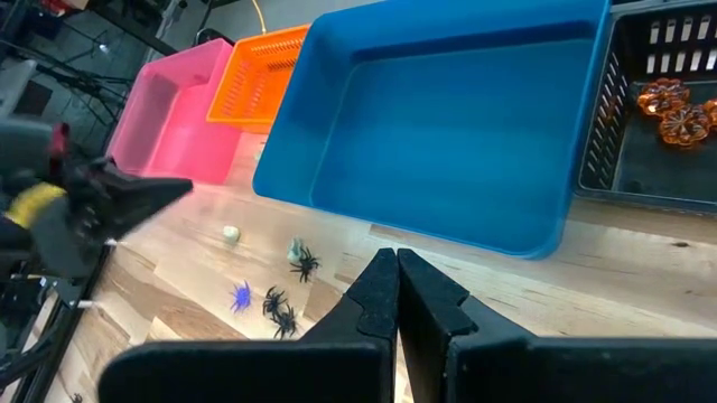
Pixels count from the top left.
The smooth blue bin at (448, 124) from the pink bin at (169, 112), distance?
54.6 cm
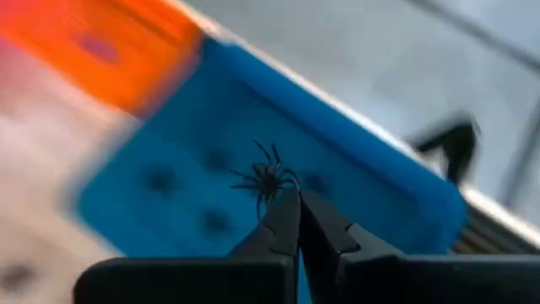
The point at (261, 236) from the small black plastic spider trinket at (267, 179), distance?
21.1 cm
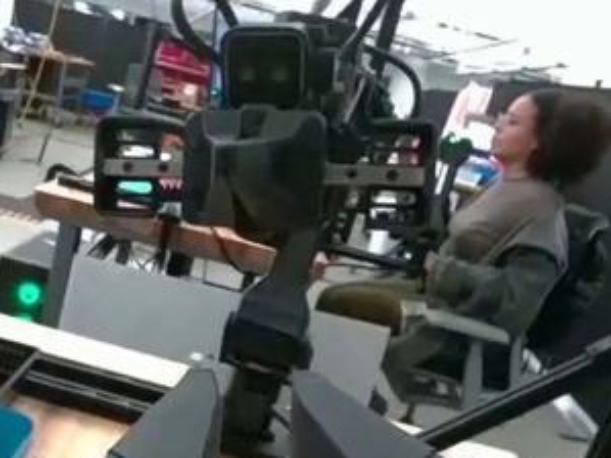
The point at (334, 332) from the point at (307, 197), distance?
132.6 cm
